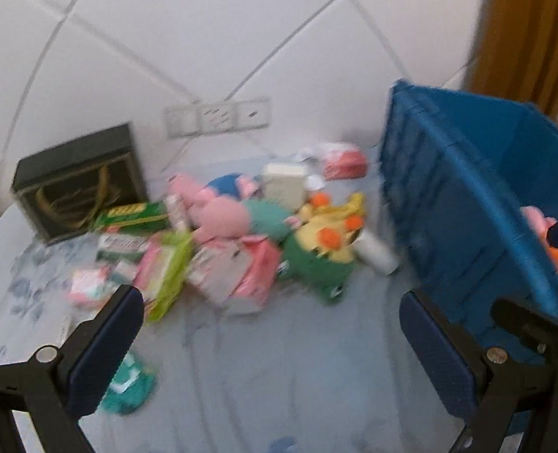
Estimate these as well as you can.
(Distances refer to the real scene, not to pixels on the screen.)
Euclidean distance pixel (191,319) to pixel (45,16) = 68 centimetres.
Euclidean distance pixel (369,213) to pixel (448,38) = 55 centimetres.
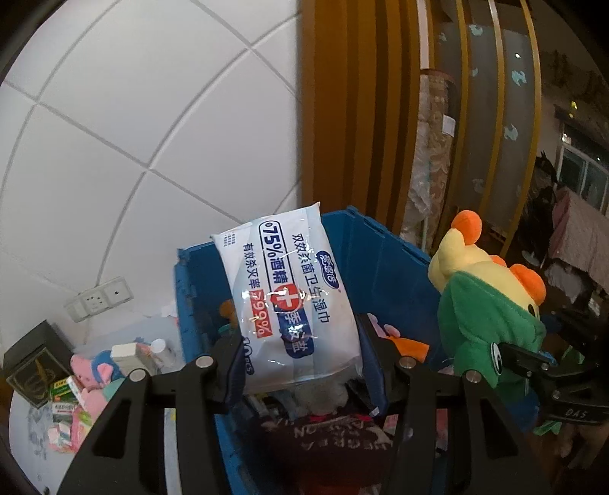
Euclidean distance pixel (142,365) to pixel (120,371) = 10 centimetres.
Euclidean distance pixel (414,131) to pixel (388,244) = 62 centimetres.
